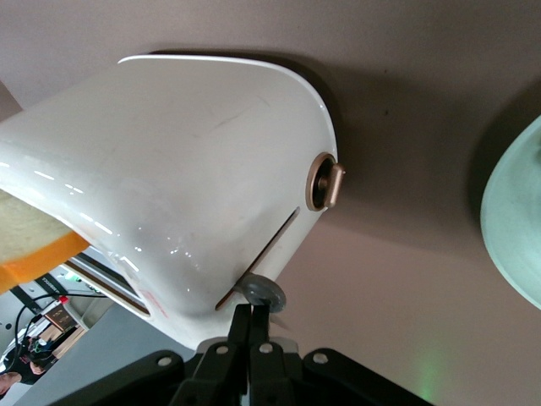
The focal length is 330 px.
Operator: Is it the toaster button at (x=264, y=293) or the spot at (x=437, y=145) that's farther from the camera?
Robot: The spot at (x=437, y=145)
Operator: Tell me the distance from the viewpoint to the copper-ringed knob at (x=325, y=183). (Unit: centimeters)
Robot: 21.4 cm
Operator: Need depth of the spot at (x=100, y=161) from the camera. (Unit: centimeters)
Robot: 15.3 cm
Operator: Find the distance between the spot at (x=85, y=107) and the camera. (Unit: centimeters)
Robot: 20.0 cm
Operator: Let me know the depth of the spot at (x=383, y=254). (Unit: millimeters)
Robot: 294 mm
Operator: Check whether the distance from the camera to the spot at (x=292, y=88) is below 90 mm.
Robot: No
